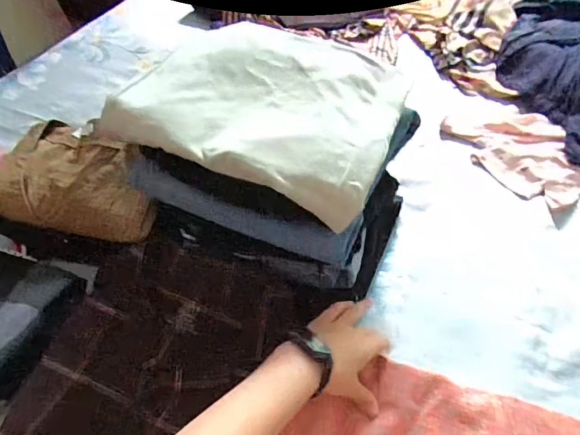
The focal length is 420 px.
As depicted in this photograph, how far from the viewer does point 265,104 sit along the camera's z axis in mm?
429

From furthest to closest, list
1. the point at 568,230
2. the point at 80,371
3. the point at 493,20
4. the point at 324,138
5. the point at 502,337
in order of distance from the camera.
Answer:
the point at 493,20
the point at 568,230
the point at 502,337
the point at 80,371
the point at 324,138

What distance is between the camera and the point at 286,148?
389mm

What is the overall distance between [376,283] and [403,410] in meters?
0.167

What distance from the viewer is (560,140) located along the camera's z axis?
69.3 centimetres

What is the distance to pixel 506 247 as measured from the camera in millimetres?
605

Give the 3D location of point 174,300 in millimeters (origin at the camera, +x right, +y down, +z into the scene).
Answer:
(-137, 99, 498)

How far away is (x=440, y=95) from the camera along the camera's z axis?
0.801m

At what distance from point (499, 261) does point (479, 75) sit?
447 mm

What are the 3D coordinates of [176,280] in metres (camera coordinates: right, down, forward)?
(-0.137, 0.076, 0.504)

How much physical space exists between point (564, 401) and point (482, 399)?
9.8 centimetres

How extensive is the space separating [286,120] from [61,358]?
35.5 centimetres

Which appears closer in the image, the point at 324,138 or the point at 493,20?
the point at 324,138

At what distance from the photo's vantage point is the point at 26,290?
50.2 centimetres

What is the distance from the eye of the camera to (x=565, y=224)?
24.09 inches

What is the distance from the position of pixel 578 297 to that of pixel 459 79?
0.475 meters

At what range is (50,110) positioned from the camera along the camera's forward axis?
0.792 m

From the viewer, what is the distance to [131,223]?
20.28 inches

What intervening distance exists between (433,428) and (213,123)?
1.236 ft

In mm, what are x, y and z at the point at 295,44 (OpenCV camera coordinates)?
(7, -200, 486)

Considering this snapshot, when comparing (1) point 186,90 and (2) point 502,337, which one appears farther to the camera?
(2) point 502,337

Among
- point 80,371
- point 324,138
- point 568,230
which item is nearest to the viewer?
point 324,138
